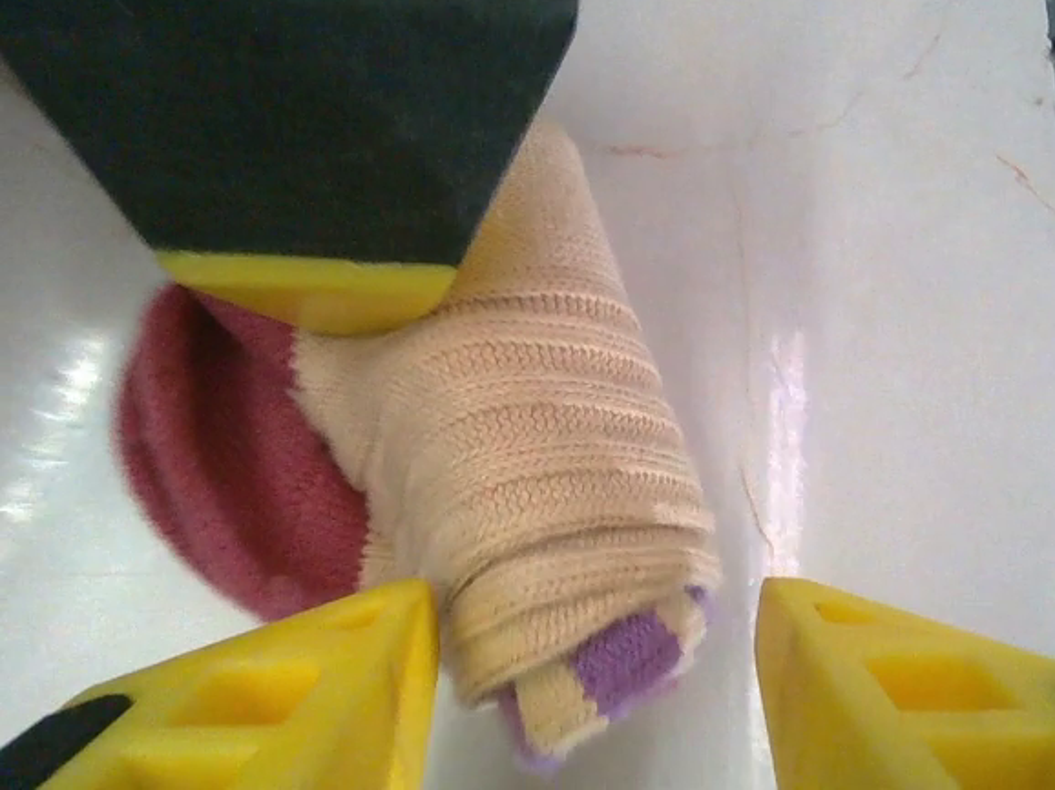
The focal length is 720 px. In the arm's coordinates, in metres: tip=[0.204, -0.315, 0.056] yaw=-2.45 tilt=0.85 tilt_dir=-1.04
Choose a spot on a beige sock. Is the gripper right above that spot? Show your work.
Beige sock: pixel (548, 462)
Where the gripper would land: (596, 618)
Offset right in the picture: about -0.008 m
Offset up in the picture: about 0.018 m
Picture right, in the arm's axes = (cos(yaw), sin(yaw)) = (cos(-2.45), sin(-2.45)) = (-0.770, -0.638)
Picture up, in the arm's axes = (-sin(yaw), cos(yaw)) = (0.638, -0.770)
Move = offset right * picture right + offset up * picture up = -0.008 * (-0.770, -0.638) + 0.018 * (0.638, -0.770) = (0.018, -0.009) m
Target = tip + move = (0.204, -0.315) + (0.018, -0.009) = (0.222, -0.324) m
Distance to move = sqrt(0.018^2 + (-0.009)^2) = 0.02012 m
Lined up (within 0.02 m)? 0.02012 >= 0.02, so no
